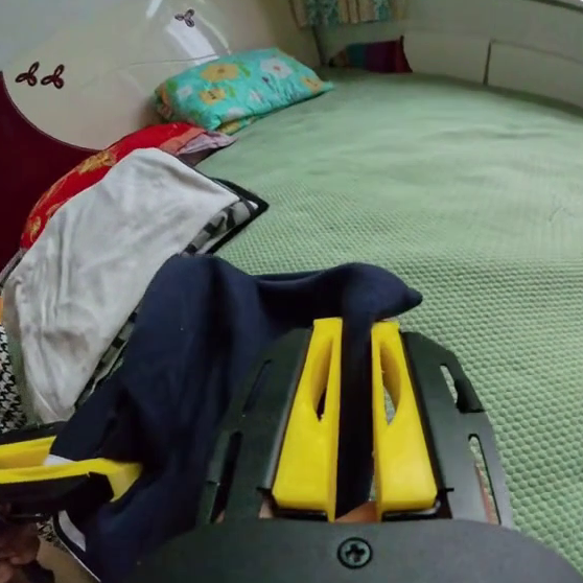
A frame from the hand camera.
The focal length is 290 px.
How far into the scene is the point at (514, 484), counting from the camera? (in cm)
12.3 centimeters, roughly.
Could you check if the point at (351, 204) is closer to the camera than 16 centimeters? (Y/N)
N.
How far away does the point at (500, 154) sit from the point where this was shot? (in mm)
Around 415 millimeters.
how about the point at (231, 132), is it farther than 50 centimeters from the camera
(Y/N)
Y.
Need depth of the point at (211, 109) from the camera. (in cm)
Close to 75.6 centimeters.
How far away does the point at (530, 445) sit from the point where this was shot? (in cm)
That's 13.4 centimeters.
